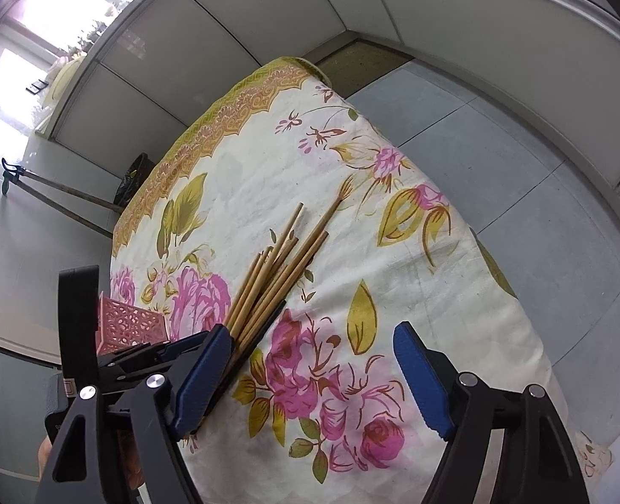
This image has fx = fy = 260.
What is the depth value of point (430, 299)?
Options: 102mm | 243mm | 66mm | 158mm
158mm
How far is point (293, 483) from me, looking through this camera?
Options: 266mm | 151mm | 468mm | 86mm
151mm
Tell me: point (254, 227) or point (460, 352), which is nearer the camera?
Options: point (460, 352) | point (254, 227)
point (460, 352)
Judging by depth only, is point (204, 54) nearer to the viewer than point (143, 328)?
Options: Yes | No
No
